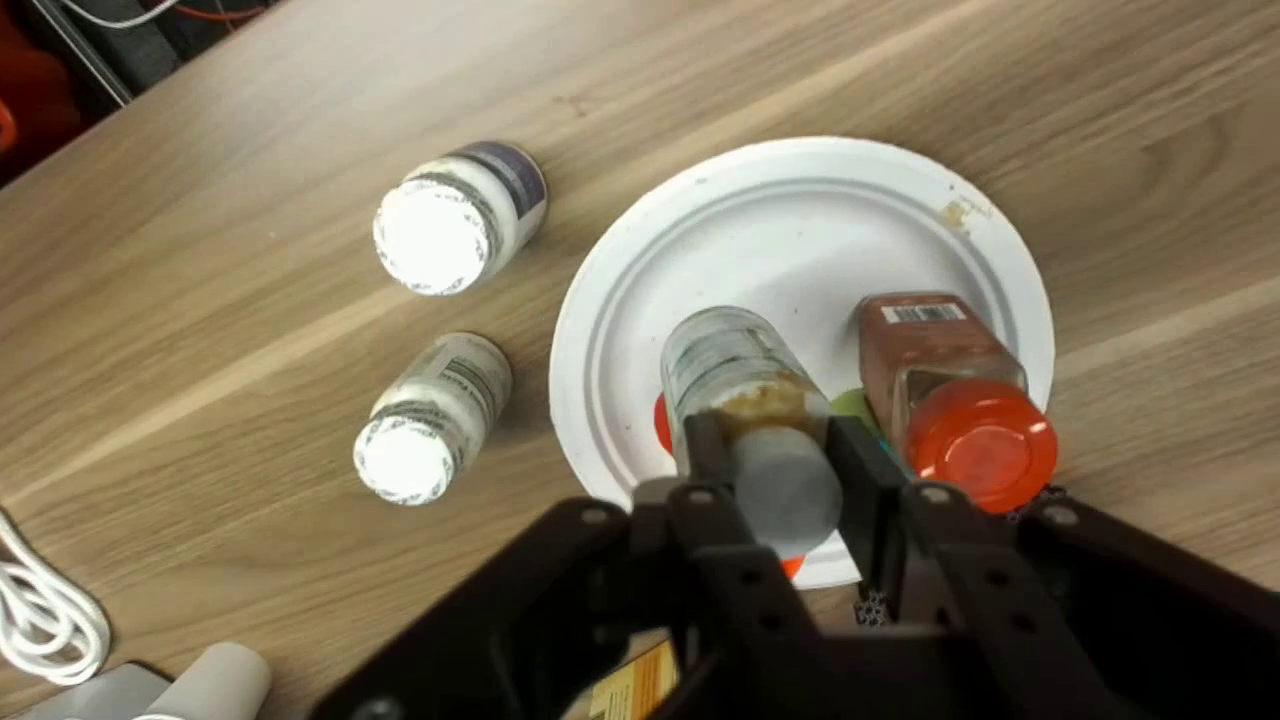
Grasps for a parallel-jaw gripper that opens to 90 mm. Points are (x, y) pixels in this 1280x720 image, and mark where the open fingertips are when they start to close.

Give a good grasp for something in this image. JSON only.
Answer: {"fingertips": [[405, 136], [519, 287]]}

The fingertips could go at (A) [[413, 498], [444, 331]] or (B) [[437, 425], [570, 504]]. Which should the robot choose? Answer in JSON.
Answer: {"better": "A", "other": "finger_hits_object"}

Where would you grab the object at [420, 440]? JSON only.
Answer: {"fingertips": [[366, 376], [500, 465]]}

